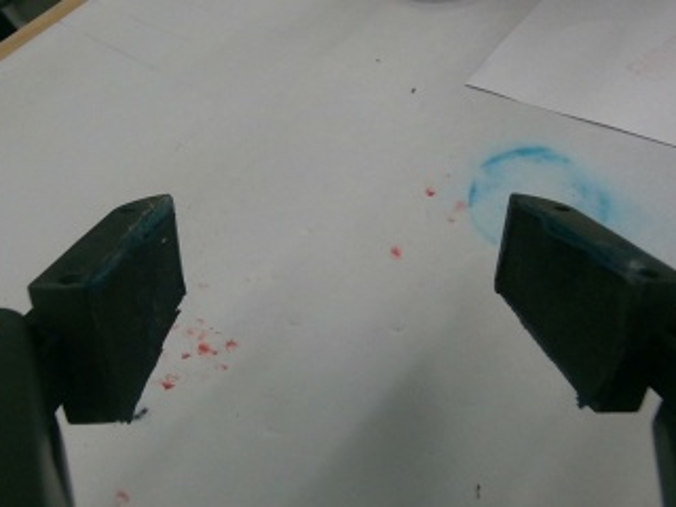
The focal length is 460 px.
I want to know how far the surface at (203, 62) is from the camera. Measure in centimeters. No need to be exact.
Approximately 27 centimeters.
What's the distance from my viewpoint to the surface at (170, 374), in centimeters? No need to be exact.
Around 16 centimeters.
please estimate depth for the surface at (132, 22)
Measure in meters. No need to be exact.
The surface at (132, 22) sits about 0.32 meters away.
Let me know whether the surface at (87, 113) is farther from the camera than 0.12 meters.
Yes
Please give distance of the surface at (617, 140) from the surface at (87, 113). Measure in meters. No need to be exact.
That's roughly 0.28 meters.
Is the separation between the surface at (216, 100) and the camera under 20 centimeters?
No
